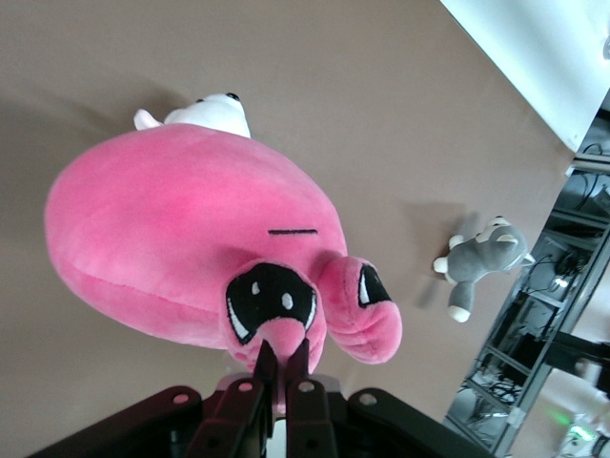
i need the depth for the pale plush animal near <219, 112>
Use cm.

approx. 41.4 cm

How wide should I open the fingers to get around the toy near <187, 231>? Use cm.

approx. 12.3 cm

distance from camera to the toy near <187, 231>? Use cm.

approx. 19.1 cm

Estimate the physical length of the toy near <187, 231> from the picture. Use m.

approx. 0.193 m

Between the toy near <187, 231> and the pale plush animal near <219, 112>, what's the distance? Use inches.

approx. 10.3 in

